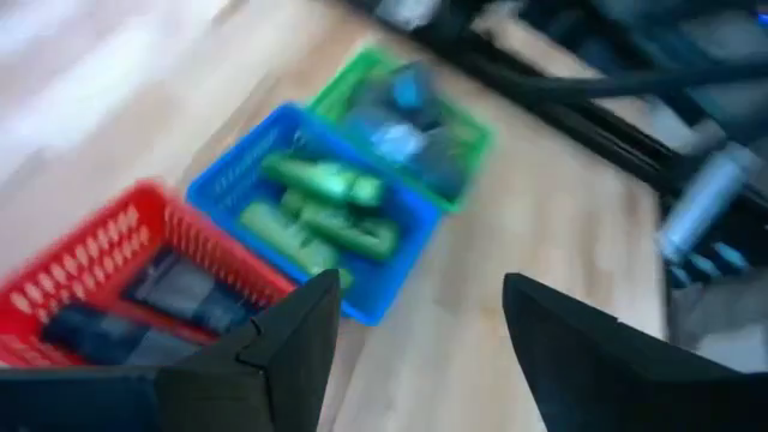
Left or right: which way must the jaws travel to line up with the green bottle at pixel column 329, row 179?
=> I'd say left.
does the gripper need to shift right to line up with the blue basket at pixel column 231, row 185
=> No.
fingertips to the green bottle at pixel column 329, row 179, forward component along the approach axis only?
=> Around 203 millimetres to go.
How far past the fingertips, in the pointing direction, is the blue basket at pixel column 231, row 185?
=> Roughly 175 millimetres.
